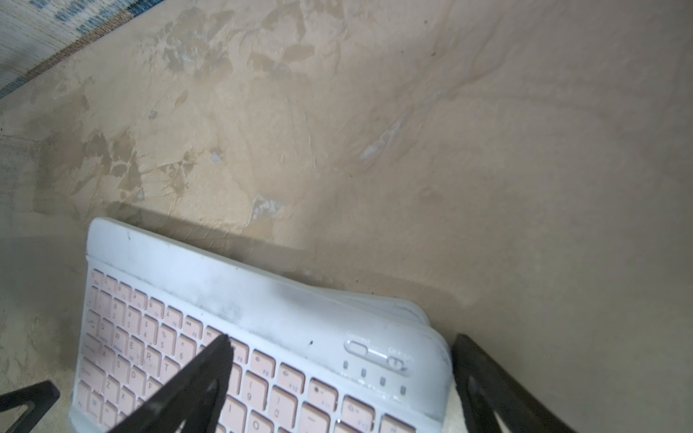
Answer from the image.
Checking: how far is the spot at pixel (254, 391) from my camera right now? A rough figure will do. Roughly 13 cm from the viewpoint.
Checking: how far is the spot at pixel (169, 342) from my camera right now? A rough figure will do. Roughly 16 cm from the viewpoint.
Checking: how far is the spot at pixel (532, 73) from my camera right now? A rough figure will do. Roughly 9 cm from the viewpoint.
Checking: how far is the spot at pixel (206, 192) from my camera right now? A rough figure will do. Roughly 15 cm from the viewpoint.
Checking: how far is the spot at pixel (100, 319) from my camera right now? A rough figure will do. Roughly 19 cm from the viewpoint.
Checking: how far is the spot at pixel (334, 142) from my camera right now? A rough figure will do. Roughly 12 cm from the viewpoint.
